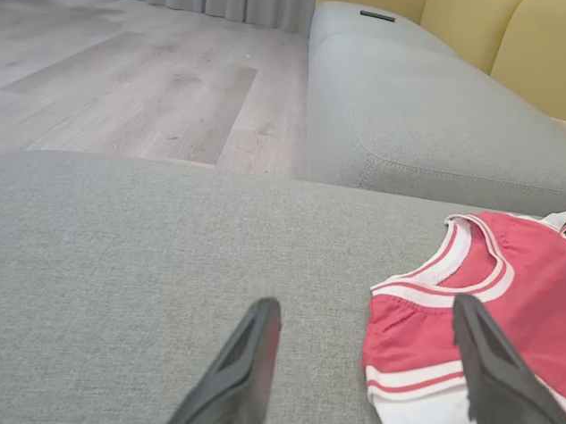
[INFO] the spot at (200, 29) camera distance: 308.0 centimetres
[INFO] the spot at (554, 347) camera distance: 21.5 centimetres
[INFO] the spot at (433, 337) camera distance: 22.4 centimetres
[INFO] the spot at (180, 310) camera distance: 24.9 centimetres
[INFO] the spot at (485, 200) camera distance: 63.6 centimetres
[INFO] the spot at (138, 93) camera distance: 177.5 centimetres
